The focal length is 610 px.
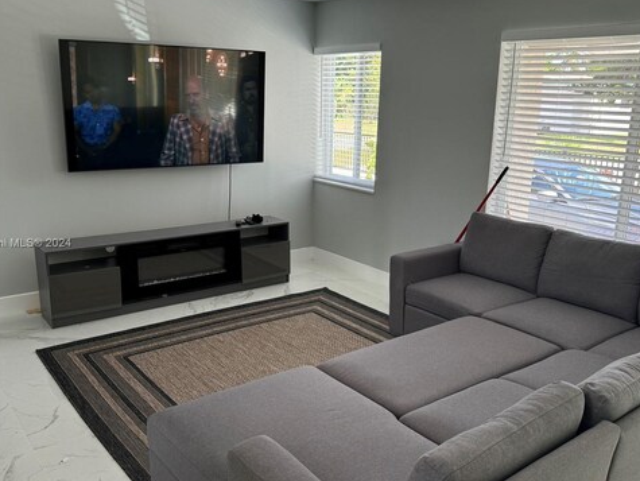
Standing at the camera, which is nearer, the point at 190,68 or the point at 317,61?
the point at 190,68

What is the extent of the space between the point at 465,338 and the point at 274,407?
45.1 inches

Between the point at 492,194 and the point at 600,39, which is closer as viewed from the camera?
the point at 600,39

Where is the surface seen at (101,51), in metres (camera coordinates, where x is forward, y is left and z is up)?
(4.44, 1.59, 1.37)

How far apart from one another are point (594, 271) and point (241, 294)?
279 centimetres

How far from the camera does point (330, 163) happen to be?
593 cm

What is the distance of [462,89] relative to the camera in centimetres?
443

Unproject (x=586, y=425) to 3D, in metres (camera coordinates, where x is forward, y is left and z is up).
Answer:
(1.69, -0.75, -0.52)

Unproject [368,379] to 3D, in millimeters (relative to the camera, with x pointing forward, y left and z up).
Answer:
(2535, -204, -583)

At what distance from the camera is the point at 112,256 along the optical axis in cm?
463

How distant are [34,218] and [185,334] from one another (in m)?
1.48

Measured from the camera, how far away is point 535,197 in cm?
413

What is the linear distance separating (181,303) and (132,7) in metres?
2.32

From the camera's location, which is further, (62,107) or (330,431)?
(62,107)

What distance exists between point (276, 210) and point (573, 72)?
2954 millimetres

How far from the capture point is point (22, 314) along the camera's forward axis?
15.0ft

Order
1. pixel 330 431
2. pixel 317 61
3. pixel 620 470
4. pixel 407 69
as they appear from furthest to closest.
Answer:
pixel 317 61, pixel 407 69, pixel 330 431, pixel 620 470

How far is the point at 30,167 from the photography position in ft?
14.6

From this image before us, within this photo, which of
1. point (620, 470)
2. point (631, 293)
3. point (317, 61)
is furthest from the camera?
point (317, 61)

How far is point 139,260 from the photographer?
4.67 meters

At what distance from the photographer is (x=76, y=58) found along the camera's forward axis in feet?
14.3

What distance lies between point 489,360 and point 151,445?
1492 mm

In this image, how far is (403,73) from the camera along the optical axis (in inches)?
193
